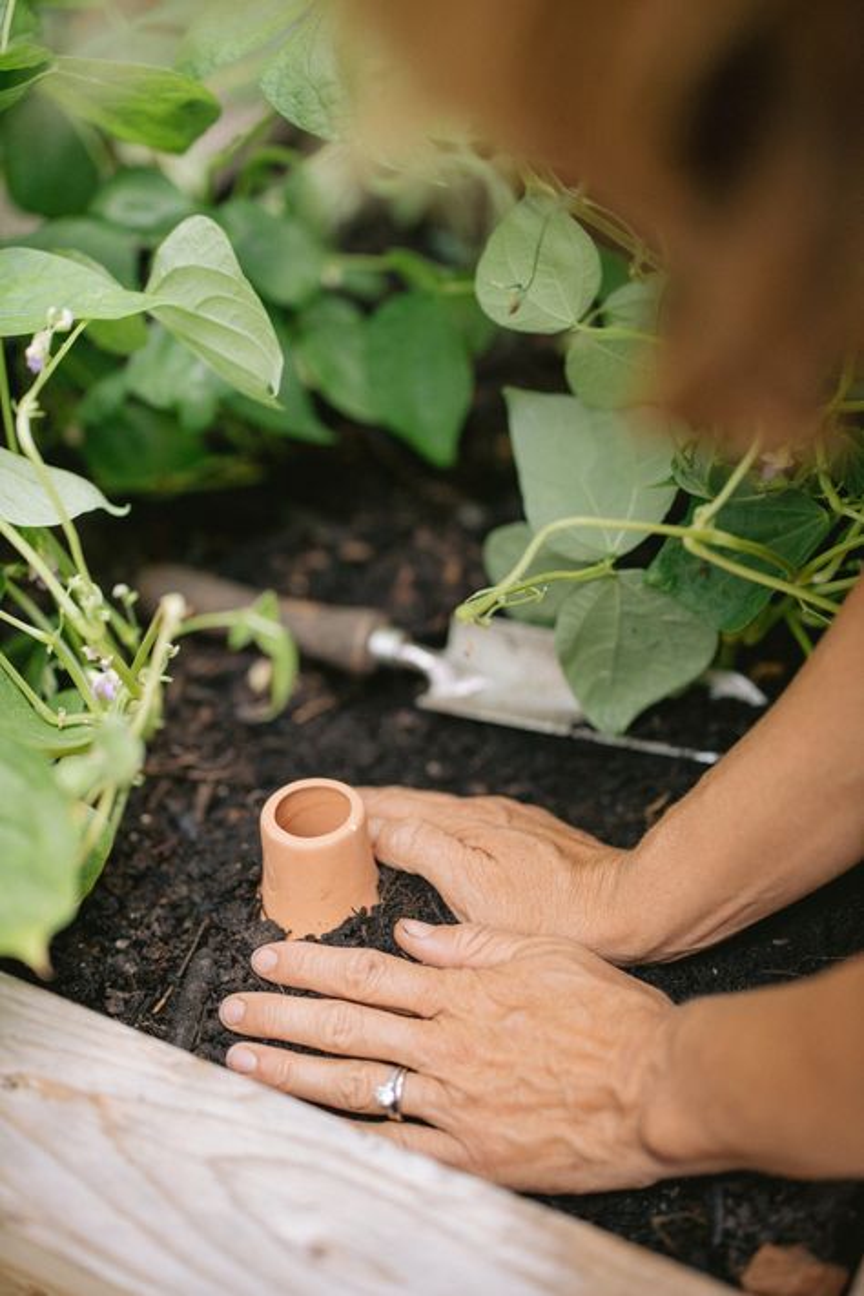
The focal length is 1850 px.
<question>what is distance of the trowel handle to the camera
Report lengths in centimetres.</question>
<answer>Roughly 93.5 centimeters.</answer>
<question>In three-dimensional space, how far apart are the trowel handle @ (296, 613) and the green leaf @ (216, 308) in centimetres?</question>
<answer>About 26.6 centimeters.</answer>
<question>Find the depth of the garden trowel. Report lengths in centimetres.</question>
<answer>Looks like 90.0 centimeters.</answer>
<question>How much more remote from the camera is the surface at (334, 489) than the green leaf @ (216, 308) in centimetres?</question>
<answer>Depth difference is 38.1 centimeters.</answer>
